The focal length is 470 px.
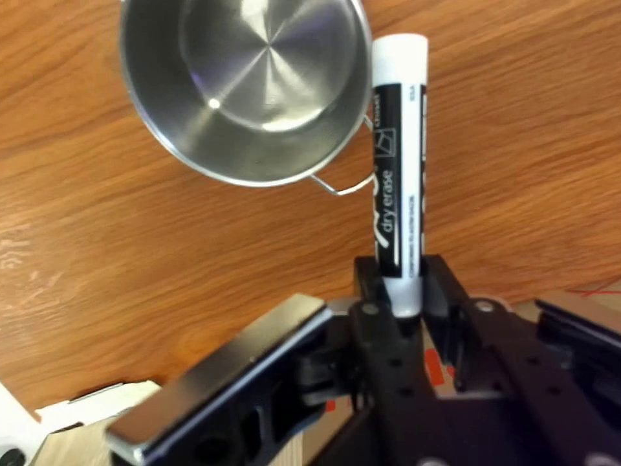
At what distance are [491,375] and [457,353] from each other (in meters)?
0.033

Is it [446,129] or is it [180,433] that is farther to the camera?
[446,129]

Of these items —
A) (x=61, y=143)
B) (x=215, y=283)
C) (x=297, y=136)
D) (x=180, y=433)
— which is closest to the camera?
(x=180, y=433)

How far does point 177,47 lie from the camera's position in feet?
0.780

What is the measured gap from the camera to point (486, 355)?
0.104 m

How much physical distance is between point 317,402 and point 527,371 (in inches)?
2.08

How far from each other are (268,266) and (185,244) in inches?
2.14

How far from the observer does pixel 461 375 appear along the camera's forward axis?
129mm

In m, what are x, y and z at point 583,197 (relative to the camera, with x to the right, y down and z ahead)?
(0.161, -0.021, 0.276)

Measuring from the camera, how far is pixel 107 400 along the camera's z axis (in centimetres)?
36.2

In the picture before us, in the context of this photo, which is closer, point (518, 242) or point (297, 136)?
point (297, 136)

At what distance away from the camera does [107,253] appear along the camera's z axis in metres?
0.314

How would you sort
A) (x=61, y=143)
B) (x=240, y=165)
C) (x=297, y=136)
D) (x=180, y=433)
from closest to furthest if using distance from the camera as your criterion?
1. (x=180, y=433)
2. (x=240, y=165)
3. (x=297, y=136)
4. (x=61, y=143)

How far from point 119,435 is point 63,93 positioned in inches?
9.47

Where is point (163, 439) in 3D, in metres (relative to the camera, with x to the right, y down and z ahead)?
(-0.025, 0.036, 0.083)

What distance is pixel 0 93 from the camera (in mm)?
271

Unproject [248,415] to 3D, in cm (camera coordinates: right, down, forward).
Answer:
(-1.3, 3.9, 10.2)

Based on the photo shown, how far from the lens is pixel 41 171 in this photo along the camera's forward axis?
290mm

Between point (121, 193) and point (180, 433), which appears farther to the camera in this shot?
point (121, 193)

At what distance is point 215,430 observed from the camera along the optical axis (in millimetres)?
92

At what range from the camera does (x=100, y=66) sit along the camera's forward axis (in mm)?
261

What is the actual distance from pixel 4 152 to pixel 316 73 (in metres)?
0.191

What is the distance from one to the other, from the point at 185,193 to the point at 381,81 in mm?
175
